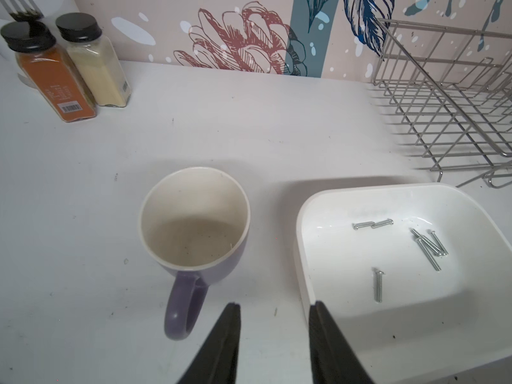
The separation between the fingertips and the purple mug measures 6.1 inches.
Projected onto the approach axis, the distance from the fingertips to the screw at (x=444, y=252) comes to 6.4 inches.
Measured left/right from the fingertips, the screw at (x=444, y=252) sits 9.1 inches right.
